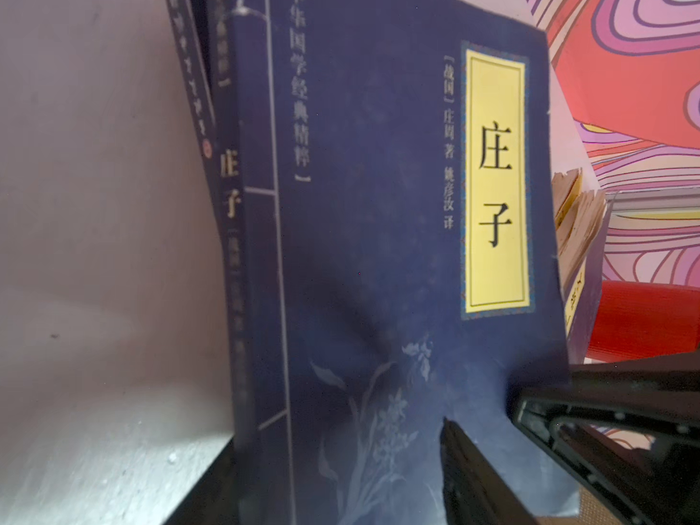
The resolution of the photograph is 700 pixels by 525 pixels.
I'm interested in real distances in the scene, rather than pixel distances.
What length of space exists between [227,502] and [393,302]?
64mm

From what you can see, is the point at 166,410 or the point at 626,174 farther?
the point at 626,174

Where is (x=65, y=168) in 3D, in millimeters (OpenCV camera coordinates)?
(-80, -25, 89)

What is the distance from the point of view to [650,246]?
658 millimetres

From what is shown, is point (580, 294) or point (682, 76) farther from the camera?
point (682, 76)

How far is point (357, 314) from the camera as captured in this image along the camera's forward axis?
9.3 cm

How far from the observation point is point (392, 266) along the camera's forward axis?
10.3 cm

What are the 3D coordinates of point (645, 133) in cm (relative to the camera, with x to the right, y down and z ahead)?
(46.4, -19.0, 50.9)

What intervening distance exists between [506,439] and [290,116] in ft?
0.472

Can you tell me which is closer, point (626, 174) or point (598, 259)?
point (598, 259)

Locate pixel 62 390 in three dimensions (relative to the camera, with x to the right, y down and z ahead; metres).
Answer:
(-0.082, 0.034, 0.091)

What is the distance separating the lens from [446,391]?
4.73 inches

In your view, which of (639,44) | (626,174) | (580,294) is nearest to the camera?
(580,294)

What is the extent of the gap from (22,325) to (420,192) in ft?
0.393

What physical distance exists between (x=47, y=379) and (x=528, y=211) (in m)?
0.180

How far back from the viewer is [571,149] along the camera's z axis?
17.90 inches

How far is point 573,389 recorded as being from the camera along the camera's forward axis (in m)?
0.136

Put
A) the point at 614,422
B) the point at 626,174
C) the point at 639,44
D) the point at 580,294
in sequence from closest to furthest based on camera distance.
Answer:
the point at 614,422 < the point at 580,294 < the point at 639,44 < the point at 626,174

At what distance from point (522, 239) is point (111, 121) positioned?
158mm

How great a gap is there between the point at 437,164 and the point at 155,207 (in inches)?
3.79

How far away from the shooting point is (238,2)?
2.77 inches

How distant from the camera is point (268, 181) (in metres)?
0.075

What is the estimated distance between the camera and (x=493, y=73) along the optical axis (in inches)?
4.99
